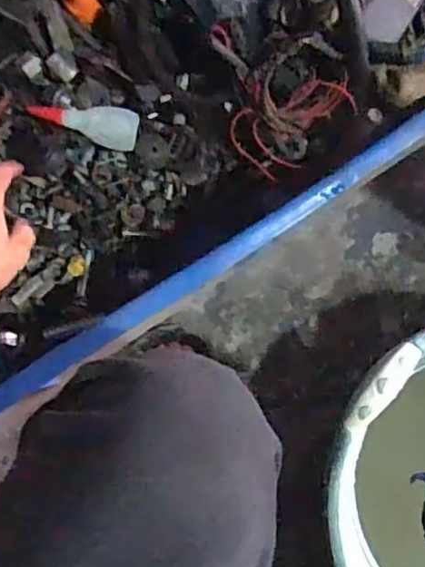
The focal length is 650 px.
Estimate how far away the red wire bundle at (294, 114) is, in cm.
50.5
